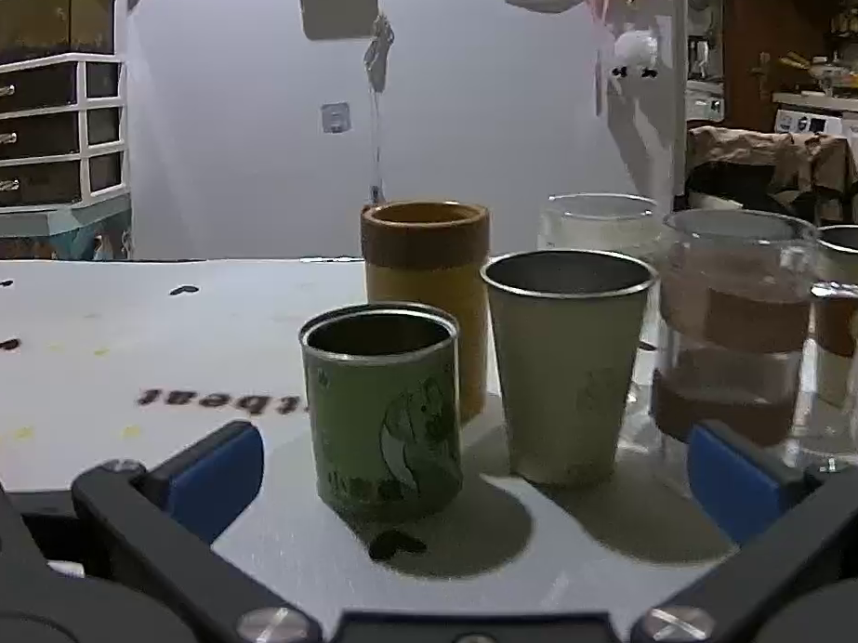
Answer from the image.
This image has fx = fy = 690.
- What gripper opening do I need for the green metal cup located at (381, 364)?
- About 6.5 cm
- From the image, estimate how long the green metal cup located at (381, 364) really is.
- About 10.3 cm
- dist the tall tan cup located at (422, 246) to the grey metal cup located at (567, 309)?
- About 10.0 cm
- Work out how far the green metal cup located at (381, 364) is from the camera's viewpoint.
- About 27.5 cm
